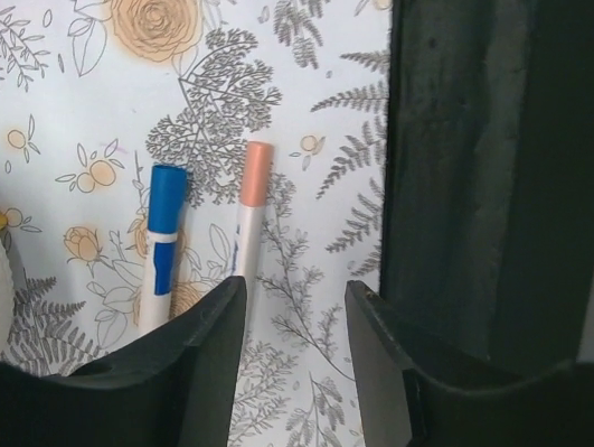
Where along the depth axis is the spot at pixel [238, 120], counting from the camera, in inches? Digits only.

8

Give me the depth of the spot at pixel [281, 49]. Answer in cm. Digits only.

21

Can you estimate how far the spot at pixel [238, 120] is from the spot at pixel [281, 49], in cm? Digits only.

4

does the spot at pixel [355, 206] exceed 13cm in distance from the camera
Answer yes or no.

yes

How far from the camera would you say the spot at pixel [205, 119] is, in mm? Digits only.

211

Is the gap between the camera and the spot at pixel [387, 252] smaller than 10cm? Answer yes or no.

no

